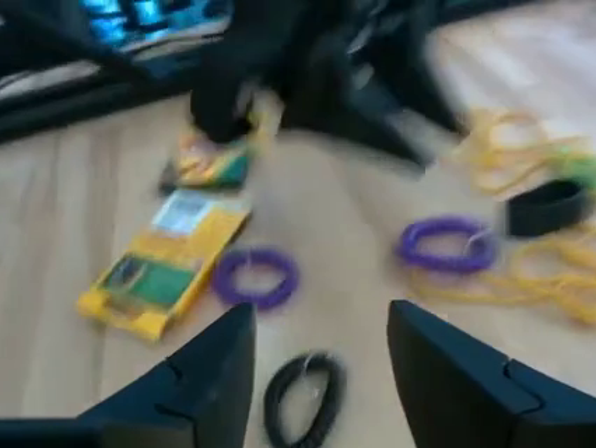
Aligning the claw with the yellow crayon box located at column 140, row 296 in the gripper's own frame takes 10.4 centimetres to the left and 7.3 centimetres down.
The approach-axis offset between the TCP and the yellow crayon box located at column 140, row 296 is 16.4 centimetres.
